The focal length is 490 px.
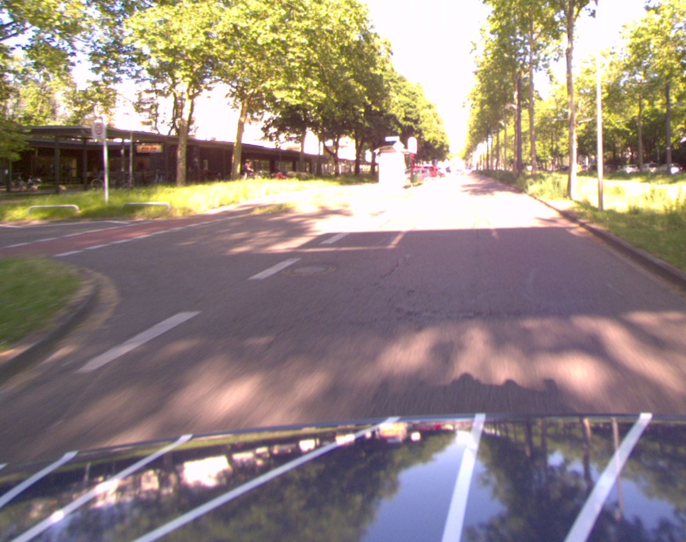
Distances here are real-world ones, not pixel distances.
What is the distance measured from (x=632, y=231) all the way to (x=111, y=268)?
9810mm

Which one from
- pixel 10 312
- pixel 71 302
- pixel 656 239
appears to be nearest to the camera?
pixel 10 312

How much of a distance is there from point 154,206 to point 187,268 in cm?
1111

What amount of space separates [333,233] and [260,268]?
3982 mm

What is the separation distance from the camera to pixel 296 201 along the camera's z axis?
23035mm

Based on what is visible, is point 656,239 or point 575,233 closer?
point 656,239

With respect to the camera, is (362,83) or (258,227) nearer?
(258,227)

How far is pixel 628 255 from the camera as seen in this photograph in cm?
697

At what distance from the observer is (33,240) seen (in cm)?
1489

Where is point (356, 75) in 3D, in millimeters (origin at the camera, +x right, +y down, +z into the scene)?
(909, -13455, 33402)

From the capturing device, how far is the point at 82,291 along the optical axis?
7.68 m

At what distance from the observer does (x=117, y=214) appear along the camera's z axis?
63.5ft

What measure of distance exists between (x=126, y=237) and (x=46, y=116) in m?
55.9

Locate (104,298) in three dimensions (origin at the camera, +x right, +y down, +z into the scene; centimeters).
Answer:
(-297, 27, 786)

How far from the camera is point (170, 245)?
12527 millimetres

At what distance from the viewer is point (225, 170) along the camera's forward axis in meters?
46.3

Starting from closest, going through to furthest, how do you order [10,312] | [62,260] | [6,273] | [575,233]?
[10,312]
[6,273]
[575,233]
[62,260]

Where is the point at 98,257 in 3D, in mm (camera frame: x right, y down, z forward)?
(-4541, -414, 11490)

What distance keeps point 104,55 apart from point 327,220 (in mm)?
21688

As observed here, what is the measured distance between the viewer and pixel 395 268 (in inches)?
320

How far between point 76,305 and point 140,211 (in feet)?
43.8

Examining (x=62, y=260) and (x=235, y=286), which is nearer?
(x=235, y=286)

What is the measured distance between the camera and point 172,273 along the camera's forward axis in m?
9.24
